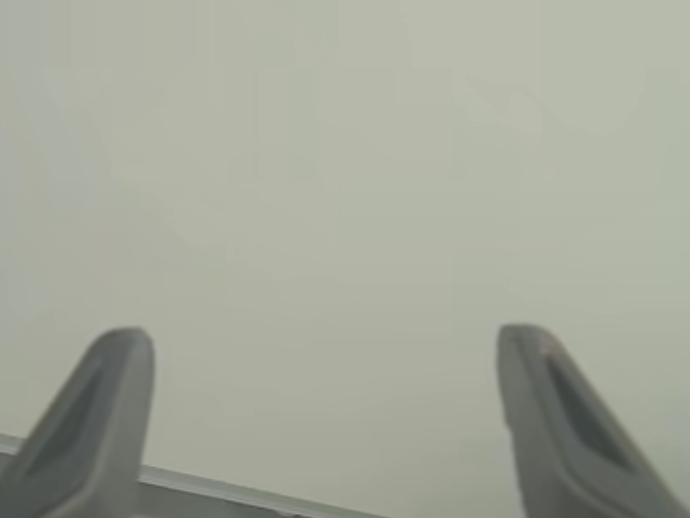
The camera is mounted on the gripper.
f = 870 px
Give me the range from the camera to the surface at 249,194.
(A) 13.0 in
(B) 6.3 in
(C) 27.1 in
C
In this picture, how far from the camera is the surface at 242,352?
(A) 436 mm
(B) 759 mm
B
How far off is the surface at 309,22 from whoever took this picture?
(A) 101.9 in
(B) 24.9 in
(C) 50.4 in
B
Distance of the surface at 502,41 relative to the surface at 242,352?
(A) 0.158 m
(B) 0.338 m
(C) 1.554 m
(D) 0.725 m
B
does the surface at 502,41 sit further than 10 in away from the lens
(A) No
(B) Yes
B
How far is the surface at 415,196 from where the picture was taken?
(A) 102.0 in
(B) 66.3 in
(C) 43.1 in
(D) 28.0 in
D
